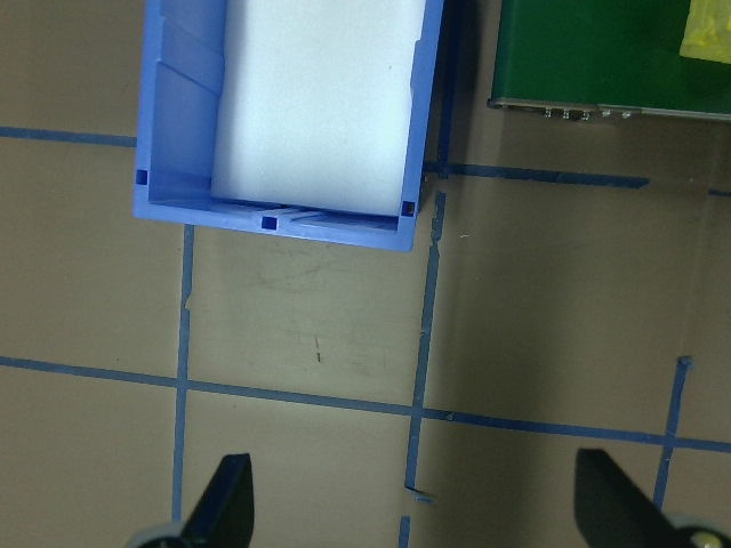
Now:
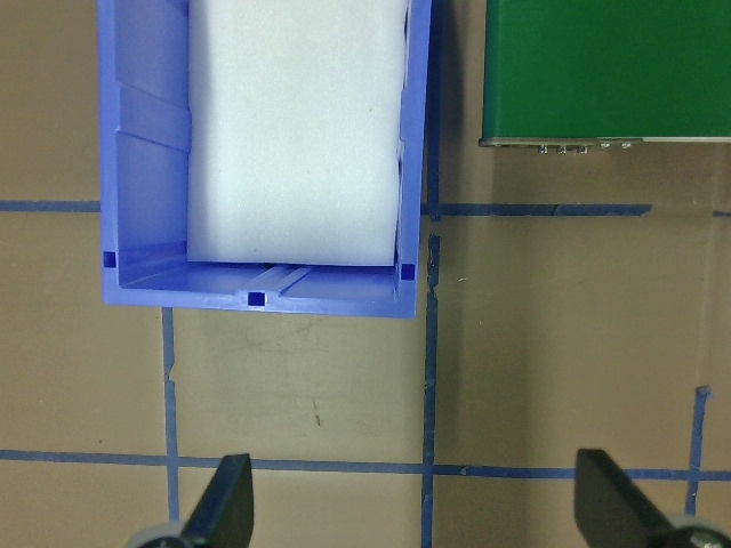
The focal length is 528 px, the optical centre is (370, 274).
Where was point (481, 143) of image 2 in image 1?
[489, 103]
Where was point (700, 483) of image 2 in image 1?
[675, 449]
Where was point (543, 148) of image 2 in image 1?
[547, 112]
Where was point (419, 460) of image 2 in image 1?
[409, 403]
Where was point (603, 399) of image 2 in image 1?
[588, 360]
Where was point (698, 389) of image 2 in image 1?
[680, 359]
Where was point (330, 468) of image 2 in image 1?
[326, 403]
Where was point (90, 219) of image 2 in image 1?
[126, 153]
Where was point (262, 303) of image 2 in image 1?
[274, 227]
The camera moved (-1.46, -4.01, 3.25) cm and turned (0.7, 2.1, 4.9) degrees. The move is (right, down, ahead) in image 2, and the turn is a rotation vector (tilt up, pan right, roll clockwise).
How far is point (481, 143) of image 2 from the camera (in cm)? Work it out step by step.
Match in image 1: (489, 103)
Lens distortion: small
Corrected for the turn = (489, 103) rotated by (-0.7, -2.1, -4.9) degrees = (454, 103)
Disparity in y = 103 - 143 = -40 px
Pixels from centre = 103 - 274 = -171 px
Depth = (focal length × move down - pixels from centre × move ahead) / disparity = (528 × (-4.01) - (-171) × 3.25) / (-40) = (-2117.28 - (-555.75)) / (-40) = -1561.53 / (-40) = 39.0 cm
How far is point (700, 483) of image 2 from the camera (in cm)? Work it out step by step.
Match in image 1: (675, 449)
Lens distortion: small
Corrected for the turn = (675, 449) rotated by (-0.7, -2.1, -4.9) degrees = (665, 427)
Disparity in y = 427 - 483 = -56 px
Pixels from centre = 427 - 274 = 153 px
Depth = (focal length × move down - pixels from centre × move ahead) / disparity = (528 × (-4.01) - 153 × 3.25) / (-56) = (-2117.28 - 497.25) / (-56) = -2614.53 / (-56) = 46.7 cm
